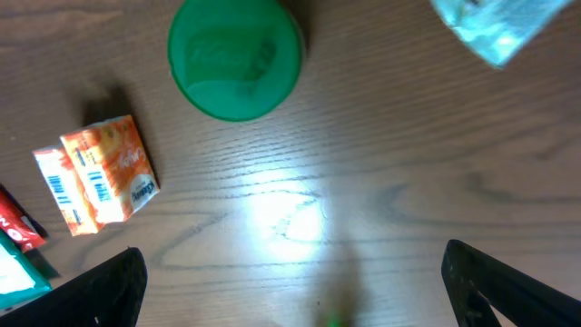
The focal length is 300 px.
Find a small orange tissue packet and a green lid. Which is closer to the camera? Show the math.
Small orange tissue packet: pixel (103, 146), depth ≈ 21.4 cm
Green lid: pixel (234, 45), depth ≈ 14.1 cm
Comparison: 14.1 < 21.4
Closer: green lid
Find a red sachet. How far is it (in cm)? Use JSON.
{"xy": [14, 222], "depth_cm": 29.5}
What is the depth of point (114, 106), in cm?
24.9
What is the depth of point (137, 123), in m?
0.25
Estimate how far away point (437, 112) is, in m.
0.22
